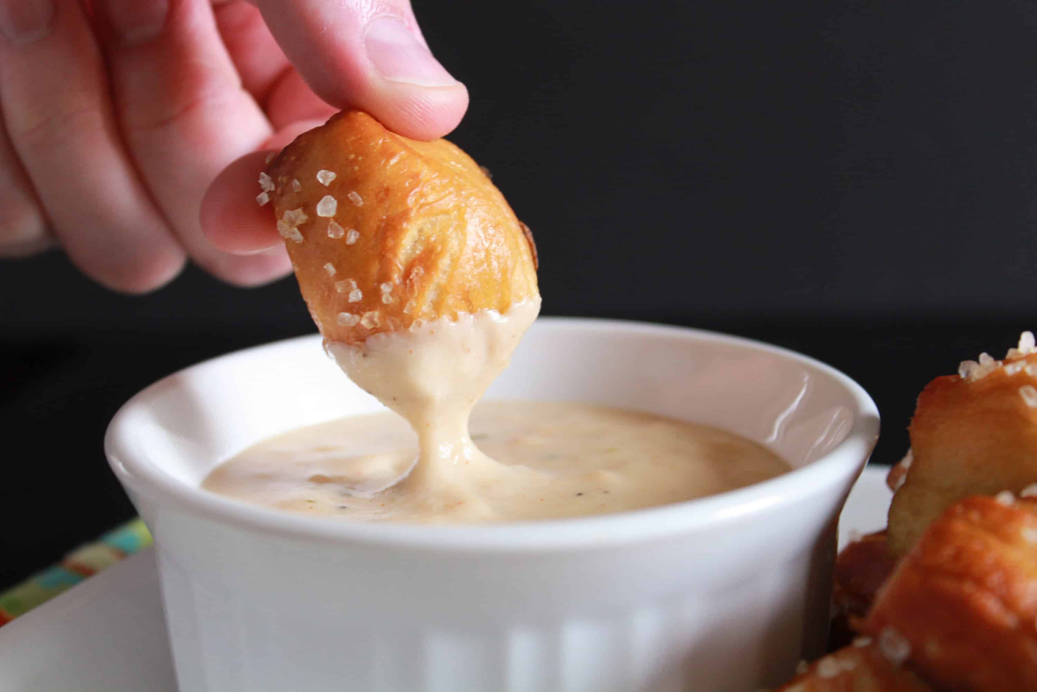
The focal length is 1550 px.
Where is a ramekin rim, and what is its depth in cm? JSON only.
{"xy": [525, 529], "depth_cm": 17.7}
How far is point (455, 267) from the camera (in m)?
0.208
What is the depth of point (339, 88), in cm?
21.7
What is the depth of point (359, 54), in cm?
21.5
